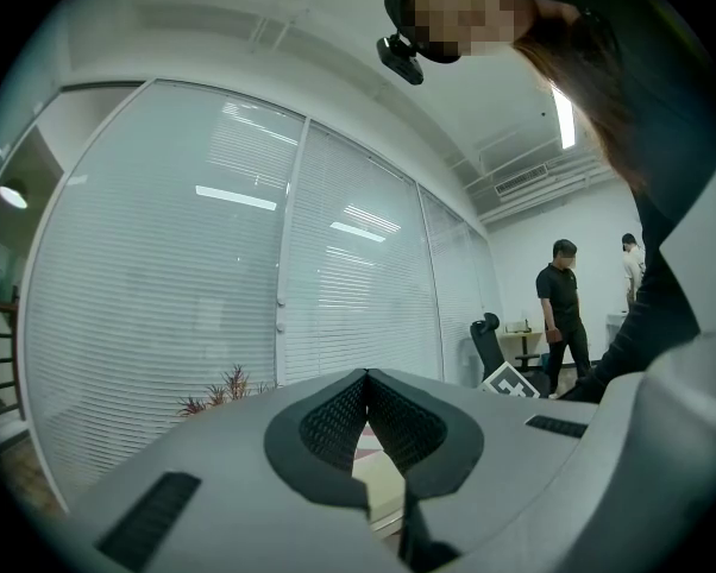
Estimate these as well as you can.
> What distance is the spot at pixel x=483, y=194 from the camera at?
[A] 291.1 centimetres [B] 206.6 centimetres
[A]
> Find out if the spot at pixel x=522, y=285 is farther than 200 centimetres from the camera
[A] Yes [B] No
[A]
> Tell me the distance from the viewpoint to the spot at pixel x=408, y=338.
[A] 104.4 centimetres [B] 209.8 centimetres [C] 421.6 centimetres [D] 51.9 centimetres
[A]
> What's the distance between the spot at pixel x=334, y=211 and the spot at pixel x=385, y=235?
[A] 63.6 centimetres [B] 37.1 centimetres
[B]
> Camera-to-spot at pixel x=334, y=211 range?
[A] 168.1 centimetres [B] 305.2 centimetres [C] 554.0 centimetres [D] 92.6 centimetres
[D]
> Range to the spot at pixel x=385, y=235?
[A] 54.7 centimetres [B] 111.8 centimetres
[B]
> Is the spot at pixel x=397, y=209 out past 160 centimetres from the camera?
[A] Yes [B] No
[B]
